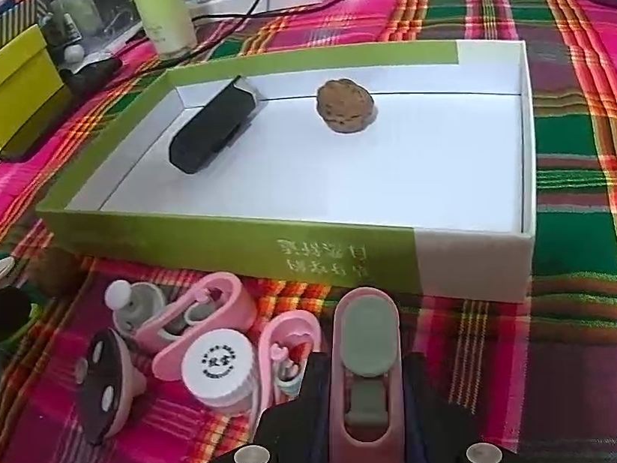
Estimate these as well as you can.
Operator: Consider two statements: the white cap @ (x=217, y=370) is to the right of the walnut, and the white cap @ (x=217, y=370) is to the left of the walnut. Which statement holds, the second claim or the first claim? Format: JSON
Robot: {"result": "the second claim"}
Operator: Would you need to add to the open green-and-white box @ (x=468, y=258)'s x-coordinate to reach the centre's x? Format: JSON
Robot: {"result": "no"}
Operator: Along the image's horizontal, which way should someone push the walnut to move it toward the white cap @ (x=217, y=370), right or left? Format: JSON
Robot: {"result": "left"}
Operator: Would a person facing the camera need to reach to their right to get the open green-and-white box @ (x=468, y=258)? Format: JSON
Robot: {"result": "no"}
